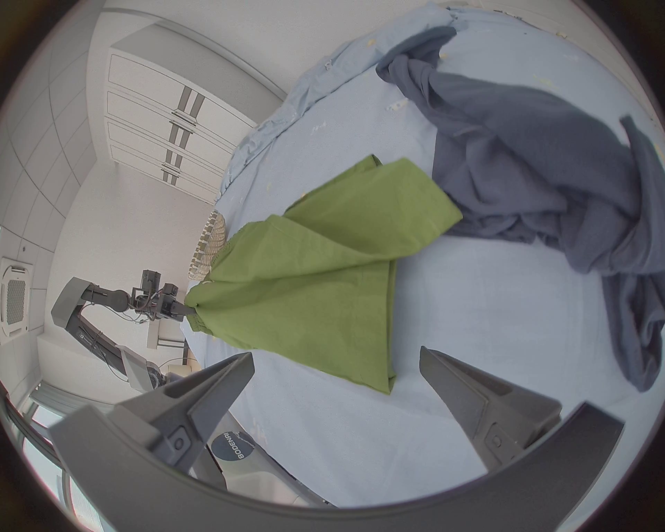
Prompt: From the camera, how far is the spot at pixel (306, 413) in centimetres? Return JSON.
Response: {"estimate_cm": 17.0}

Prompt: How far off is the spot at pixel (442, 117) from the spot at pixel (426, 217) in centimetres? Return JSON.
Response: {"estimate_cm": 12.4}

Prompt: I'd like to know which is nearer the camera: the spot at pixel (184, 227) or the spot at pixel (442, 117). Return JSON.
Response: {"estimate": "spot at pixel (442, 117)"}

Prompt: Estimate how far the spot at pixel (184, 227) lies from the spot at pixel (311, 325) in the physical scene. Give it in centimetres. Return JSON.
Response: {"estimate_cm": 298.5}

